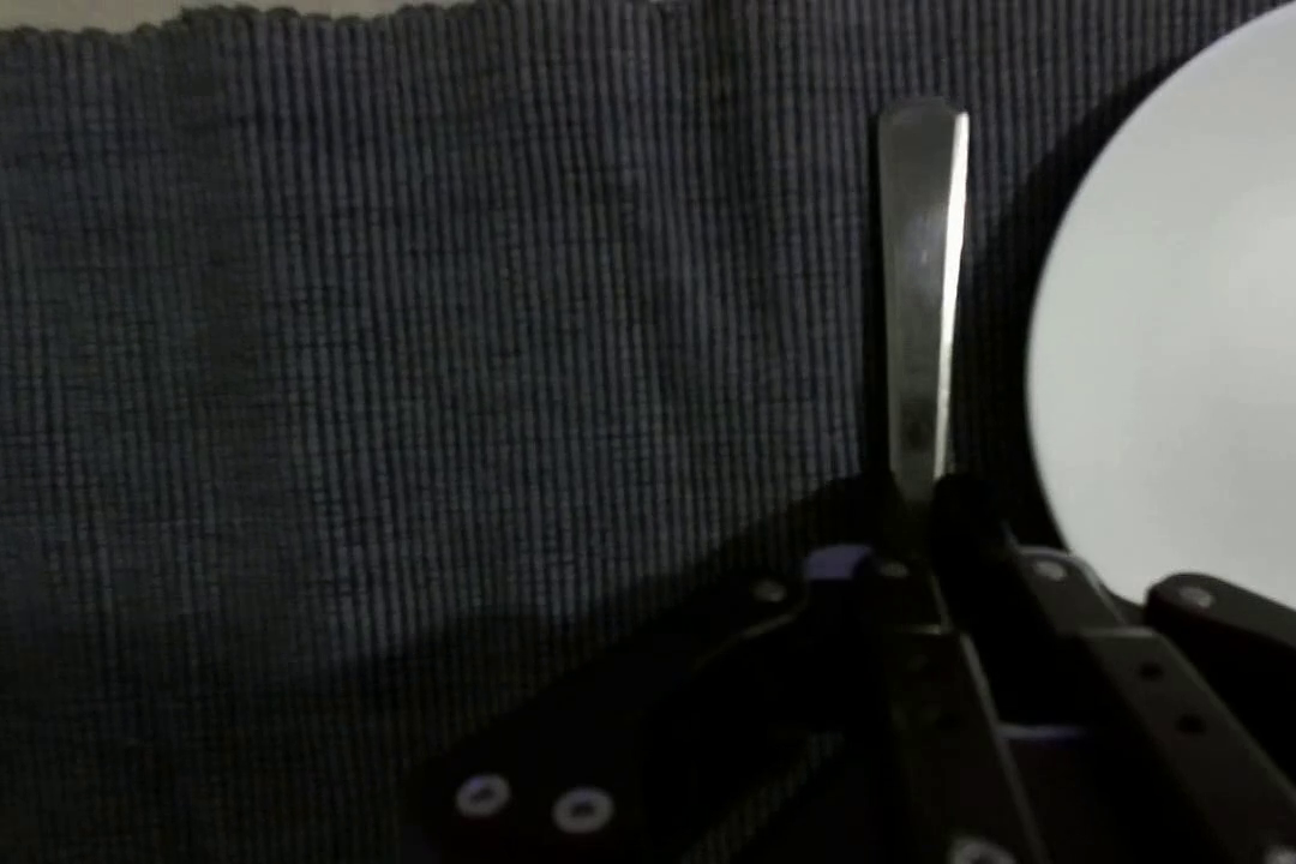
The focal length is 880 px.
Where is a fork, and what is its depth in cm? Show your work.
Position in the image: (922, 275)
Edges: (921, 99), (921, 503)
Size in pixels = 503 − 99 = 404 px
Actual size ≈ 7.6 cm
Depth = focal length × actual size / size in pixels = 880 × 7.6 / 404 = 16.6 cm
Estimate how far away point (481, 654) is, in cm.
17.5
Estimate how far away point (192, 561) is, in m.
0.176
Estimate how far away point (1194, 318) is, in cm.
16.3
